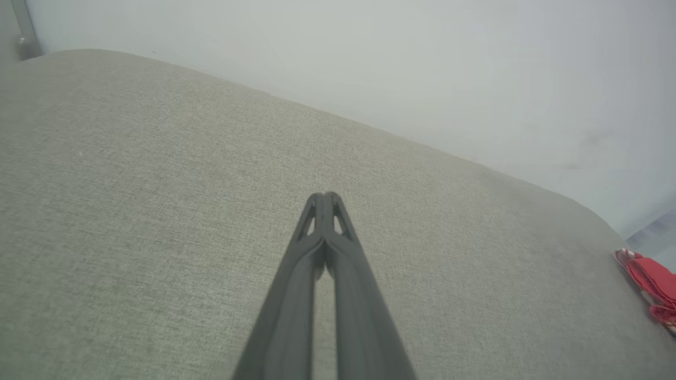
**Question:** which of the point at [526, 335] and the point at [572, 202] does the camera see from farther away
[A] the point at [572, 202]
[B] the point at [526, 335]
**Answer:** [A]

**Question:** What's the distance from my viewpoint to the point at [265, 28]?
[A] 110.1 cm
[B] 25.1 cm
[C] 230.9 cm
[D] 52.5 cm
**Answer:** [D]

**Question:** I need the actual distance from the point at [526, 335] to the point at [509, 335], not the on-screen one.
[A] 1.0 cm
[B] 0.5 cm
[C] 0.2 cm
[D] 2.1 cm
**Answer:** [D]

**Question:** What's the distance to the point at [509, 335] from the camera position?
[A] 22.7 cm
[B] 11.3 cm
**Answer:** [A]

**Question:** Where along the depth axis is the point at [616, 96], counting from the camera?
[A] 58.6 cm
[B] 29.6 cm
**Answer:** [A]

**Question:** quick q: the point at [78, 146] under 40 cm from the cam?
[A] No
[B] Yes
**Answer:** [B]

